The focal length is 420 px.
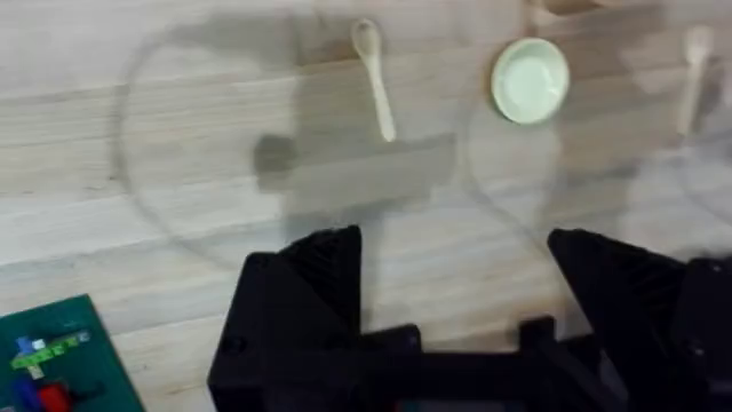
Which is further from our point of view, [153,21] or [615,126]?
[615,126]

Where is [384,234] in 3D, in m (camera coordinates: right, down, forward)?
(0.023, 0.025, 0.436)

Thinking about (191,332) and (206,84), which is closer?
(206,84)

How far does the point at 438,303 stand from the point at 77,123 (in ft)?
1.288

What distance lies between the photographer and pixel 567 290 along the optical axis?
50.5 centimetres

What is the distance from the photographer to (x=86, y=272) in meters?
0.387

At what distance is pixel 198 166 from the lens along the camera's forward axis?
14.93 inches

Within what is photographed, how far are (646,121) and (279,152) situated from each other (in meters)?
0.402

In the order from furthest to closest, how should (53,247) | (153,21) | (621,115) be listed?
(621,115)
(53,247)
(153,21)

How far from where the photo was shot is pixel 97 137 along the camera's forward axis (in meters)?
0.356

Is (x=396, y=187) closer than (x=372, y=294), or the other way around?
(x=396, y=187)

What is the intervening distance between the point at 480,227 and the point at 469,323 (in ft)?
0.392

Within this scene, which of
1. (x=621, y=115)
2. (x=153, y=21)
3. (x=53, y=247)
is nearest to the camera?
(x=153, y=21)

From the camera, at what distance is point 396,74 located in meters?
0.392

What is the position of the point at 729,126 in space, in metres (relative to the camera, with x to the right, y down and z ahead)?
(0.427, -0.097, 0.486)

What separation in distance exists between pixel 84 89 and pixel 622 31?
511 mm

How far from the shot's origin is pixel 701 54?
0.450 meters

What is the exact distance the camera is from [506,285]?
0.485 metres

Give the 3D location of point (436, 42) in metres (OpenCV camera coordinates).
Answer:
(0.069, -0.157, 0.392)

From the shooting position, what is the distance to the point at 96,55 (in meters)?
0.338

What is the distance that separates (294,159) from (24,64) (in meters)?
0.224

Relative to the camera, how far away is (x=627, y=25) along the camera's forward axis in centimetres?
42.6

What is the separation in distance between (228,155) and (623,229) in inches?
17.92
